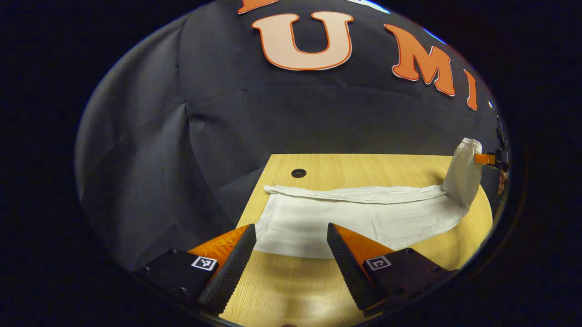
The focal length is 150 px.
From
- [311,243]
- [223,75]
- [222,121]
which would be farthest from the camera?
[222,121]

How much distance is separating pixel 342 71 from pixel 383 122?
0.233 m

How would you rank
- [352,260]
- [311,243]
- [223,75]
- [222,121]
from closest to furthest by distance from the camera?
[352,260] → [311,243] → [223,75] → [222,121]

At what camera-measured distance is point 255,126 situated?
1.641ft

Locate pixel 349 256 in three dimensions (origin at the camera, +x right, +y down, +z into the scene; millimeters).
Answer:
(43, 74, 80)

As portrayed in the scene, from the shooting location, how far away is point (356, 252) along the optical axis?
0.270 feet

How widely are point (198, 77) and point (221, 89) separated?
11.3cm

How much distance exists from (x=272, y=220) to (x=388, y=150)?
1.683ft

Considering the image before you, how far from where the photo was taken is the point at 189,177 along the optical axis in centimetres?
52.0

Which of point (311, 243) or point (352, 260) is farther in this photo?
point (311, 243)

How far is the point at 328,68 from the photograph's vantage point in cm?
31.1

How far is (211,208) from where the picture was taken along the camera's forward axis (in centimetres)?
61.9

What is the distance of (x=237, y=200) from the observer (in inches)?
25.29

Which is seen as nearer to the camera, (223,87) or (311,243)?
(311,243)

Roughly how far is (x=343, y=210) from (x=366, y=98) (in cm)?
37.1

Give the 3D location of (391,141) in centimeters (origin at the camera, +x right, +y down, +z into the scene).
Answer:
(38.3, -10.5, 44.6)

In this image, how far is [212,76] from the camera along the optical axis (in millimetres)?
345

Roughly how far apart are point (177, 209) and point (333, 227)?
2.146 feet

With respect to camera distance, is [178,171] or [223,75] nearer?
[223,75]

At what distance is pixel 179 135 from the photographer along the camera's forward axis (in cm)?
44.1

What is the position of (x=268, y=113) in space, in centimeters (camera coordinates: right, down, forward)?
(-7.5, -20.1, 45.9)

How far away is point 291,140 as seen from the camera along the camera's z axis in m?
0.533

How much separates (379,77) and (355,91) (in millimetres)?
96
